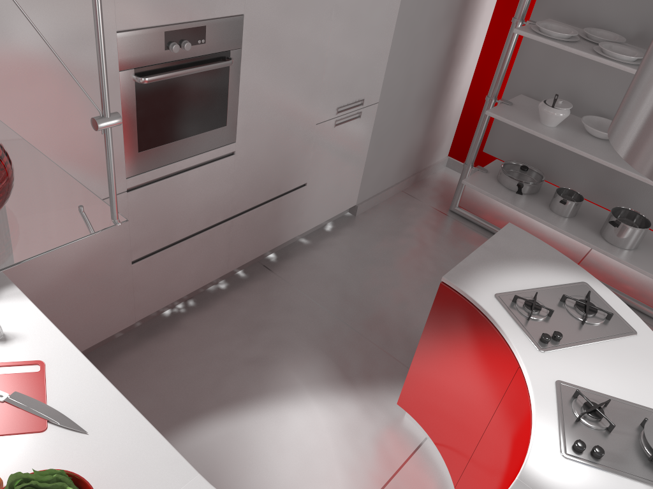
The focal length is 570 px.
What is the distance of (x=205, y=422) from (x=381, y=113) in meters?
2.18

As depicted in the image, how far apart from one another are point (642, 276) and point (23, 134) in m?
3.93

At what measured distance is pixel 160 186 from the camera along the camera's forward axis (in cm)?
248

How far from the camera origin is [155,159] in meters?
2.39

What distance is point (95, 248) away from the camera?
7.78 feet

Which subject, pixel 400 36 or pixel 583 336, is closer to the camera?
pixel 583 336

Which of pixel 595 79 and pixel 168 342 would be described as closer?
pixel 168 342

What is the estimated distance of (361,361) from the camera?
2953 millimetres

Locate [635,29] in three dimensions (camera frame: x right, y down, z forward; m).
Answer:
(1.84, -1.28, 3.38)

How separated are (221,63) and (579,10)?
2439 mm

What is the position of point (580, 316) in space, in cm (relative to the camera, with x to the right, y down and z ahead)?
(94, 27, 210)

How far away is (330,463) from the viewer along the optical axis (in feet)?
8.06

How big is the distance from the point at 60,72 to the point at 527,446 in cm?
189

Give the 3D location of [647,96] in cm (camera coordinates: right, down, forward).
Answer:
(76, -35, 134)

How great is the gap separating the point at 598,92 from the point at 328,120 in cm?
180

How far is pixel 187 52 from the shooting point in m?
2.24

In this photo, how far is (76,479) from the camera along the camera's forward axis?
4.02 feet

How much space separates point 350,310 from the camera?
3254 millimetres

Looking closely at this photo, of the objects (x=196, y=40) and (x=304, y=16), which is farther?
(x=304, y=16)

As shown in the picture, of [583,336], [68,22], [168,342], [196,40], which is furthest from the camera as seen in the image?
[168,342]

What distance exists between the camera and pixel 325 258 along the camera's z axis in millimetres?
3604

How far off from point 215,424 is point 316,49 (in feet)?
6.12

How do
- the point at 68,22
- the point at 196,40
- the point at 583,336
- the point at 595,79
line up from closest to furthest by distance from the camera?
the point at 68,22
the point at 583,336
the point at 196,40
the point at 595,79
